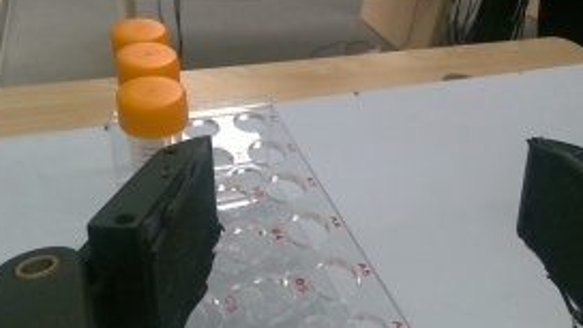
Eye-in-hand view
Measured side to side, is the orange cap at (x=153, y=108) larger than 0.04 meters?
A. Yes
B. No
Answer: B. No
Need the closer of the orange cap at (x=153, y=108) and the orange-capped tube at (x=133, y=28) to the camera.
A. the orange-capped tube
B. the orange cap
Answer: B. the orange cap
